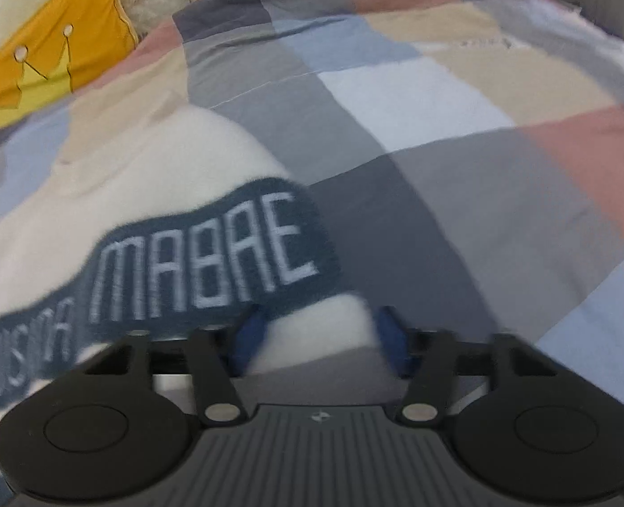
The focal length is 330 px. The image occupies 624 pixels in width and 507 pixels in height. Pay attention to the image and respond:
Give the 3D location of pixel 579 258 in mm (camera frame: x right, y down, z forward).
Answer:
(192, 7, 185)

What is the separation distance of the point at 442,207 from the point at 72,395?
23.5cm

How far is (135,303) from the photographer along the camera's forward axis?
16.8 centimetres

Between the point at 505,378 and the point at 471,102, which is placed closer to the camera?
the point at 505,378

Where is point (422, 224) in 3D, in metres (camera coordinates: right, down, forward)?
(0.076, -0.020, 0.222)

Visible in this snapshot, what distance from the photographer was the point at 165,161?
0.774 feet

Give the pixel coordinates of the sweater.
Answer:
(112, 187)

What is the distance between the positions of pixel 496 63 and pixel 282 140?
1.133 ft

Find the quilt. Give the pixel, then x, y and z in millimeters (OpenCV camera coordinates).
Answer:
[434,133], at (112, -110, 281)

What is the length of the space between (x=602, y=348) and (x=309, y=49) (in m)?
0.498

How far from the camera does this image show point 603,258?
180mm

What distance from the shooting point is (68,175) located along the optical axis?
0.961ft

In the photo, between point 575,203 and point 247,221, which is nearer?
point 247,221

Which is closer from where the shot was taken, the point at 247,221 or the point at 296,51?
the point at 247,221

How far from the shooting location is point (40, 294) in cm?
21.6

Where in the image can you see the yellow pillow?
(49,53)

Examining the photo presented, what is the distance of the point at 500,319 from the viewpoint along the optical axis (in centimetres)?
17.3

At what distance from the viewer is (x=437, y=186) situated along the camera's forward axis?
24.0cm

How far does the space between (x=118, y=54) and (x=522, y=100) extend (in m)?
0.811

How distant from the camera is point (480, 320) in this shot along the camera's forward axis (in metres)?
0.176
